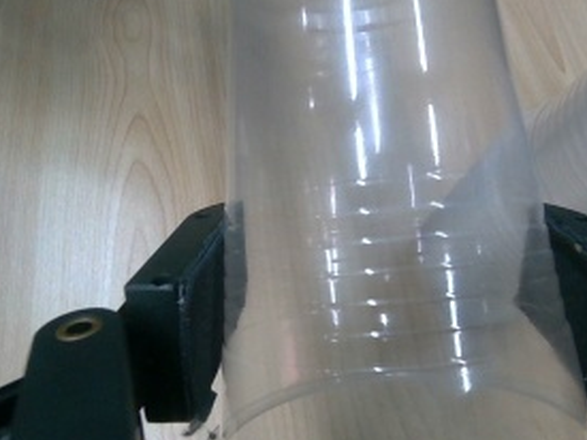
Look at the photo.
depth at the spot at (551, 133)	137 millimeters
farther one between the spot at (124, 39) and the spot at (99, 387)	The spot at (124, 39)
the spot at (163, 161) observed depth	251 millimeters
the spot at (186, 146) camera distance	255 millimeters
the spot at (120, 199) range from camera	241 millimeters
